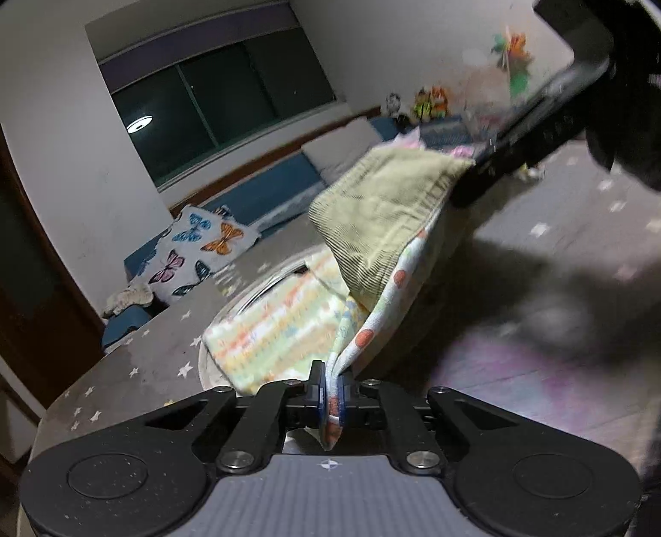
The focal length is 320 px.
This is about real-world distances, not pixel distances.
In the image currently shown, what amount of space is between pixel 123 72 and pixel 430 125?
2564mm

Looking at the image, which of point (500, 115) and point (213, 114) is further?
point (213, 114)

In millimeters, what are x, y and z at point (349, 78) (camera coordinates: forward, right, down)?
(2741, 180, -1878)

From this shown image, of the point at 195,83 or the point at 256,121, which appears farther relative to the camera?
the point at 256,121

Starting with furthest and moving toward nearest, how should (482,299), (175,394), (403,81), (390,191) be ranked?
(403,81) > (175,394) > (482,299) > (390,191)

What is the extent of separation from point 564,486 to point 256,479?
0.060m

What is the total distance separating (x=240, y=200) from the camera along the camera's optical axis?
1.904 m

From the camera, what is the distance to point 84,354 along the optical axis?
163.2cm

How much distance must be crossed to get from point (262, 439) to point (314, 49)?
11.860ft

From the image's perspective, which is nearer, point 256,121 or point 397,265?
point 397,265

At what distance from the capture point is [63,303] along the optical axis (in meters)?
1.536

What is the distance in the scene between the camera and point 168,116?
225.4 cm

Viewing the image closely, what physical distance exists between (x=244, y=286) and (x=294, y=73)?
3.037 metres

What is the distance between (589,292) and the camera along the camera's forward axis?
195mm

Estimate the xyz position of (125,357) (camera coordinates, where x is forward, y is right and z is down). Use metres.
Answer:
(0.469, -0.366, 0.151)

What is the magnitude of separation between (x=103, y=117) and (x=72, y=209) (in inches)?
24.04

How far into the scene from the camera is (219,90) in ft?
8.029

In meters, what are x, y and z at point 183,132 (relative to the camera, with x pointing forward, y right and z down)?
(2.353, -1.250, -1.182)

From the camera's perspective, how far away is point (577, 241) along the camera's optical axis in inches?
9.87

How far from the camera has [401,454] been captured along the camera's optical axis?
6.2cm

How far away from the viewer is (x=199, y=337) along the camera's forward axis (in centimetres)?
41.2

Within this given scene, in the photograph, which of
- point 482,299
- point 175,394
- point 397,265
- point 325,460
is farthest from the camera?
point 175,394

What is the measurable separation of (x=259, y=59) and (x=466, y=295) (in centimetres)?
318.3
